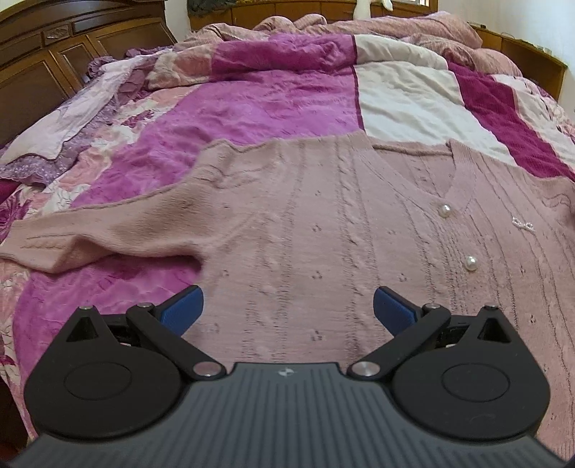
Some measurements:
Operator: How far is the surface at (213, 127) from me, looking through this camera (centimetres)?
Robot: 43.7 cm.
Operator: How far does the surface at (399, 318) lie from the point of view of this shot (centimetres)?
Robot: 10.4 cm.
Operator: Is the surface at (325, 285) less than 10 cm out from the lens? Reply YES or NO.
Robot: NO.
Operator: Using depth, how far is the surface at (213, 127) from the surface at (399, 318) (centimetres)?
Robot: 43.2 cm.
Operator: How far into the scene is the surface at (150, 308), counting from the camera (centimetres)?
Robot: 9.2 cm.
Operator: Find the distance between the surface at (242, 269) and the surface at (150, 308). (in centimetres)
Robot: 12.3 cm.
